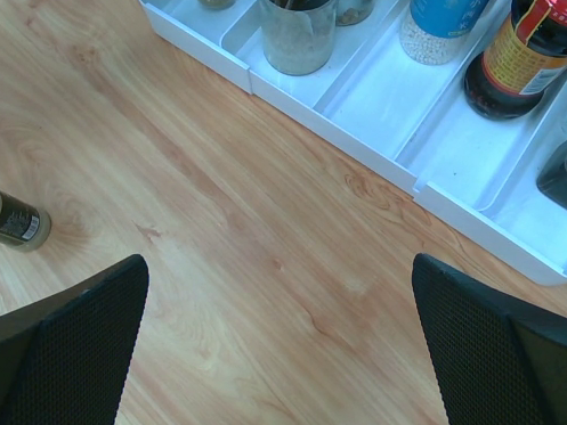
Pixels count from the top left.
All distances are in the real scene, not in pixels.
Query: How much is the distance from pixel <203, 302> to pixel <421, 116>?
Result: ~249mm.
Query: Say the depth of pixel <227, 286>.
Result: ~361mm.
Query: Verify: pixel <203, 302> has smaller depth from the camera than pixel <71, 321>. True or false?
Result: False.
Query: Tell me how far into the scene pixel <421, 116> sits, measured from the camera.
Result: ~395mm.
